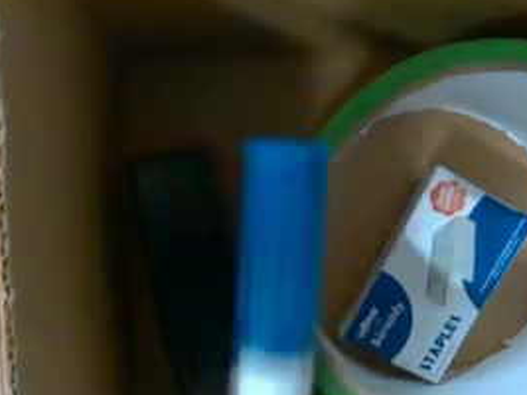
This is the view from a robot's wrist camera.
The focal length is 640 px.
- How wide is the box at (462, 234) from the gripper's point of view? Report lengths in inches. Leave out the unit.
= 1.2
